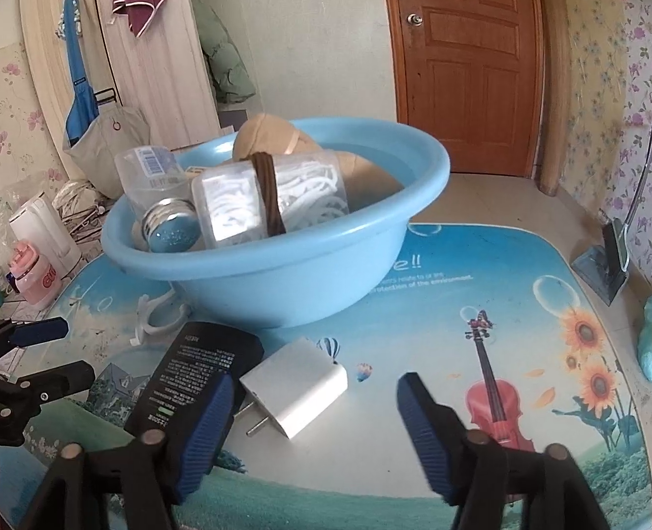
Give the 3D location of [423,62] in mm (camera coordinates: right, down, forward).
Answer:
(490, -1022, 1209)

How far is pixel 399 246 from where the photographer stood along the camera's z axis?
20.2 cm

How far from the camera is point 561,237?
43.21 inches

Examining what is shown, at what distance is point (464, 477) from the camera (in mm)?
57

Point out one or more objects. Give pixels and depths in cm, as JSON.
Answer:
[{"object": "white charger", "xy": [303, 387], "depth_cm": 13.7}, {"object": "blue basin", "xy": [318, 279], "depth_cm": 15.4}, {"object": "black tube", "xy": [192, 373], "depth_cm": 15.1}, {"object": "picture-printed table", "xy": [490, 279], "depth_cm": 21.6}]

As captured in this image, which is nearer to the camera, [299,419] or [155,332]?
[299,419]

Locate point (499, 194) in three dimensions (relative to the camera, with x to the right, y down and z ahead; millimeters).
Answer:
(922, -398, 1399)

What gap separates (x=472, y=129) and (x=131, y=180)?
1714 millimetres

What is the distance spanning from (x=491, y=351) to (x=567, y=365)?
0.061 metres

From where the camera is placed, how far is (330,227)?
0.114 metres

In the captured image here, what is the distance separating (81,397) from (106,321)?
0.085 metres

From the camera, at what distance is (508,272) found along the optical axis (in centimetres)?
22.0

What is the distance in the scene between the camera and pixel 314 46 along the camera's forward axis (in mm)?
1187

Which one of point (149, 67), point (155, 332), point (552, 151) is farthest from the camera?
point (552, 151)

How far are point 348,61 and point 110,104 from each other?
42.35 inches

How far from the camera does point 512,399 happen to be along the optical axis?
0.453 ft

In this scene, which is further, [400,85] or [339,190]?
[400,85]

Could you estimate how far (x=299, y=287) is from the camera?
0.154 meters
